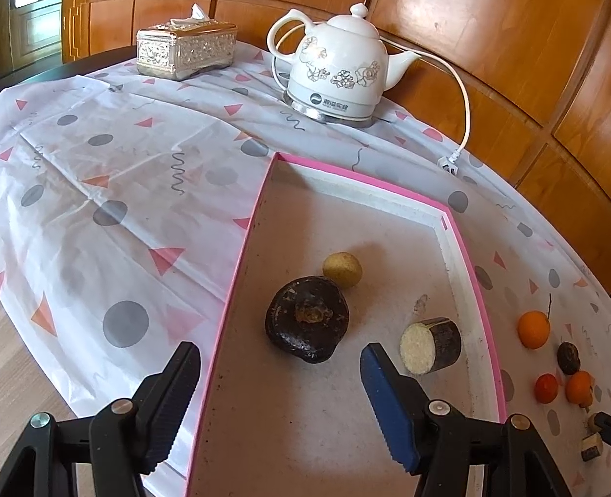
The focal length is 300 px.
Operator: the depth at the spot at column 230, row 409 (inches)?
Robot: 5.4 in.
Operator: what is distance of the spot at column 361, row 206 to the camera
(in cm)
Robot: 28.7 cm.
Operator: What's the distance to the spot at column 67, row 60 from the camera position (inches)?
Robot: 57.3 in.
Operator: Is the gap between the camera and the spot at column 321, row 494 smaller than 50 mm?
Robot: No.
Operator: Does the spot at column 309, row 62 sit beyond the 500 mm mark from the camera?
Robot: No.
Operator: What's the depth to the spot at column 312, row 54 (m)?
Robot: 0.364 m.
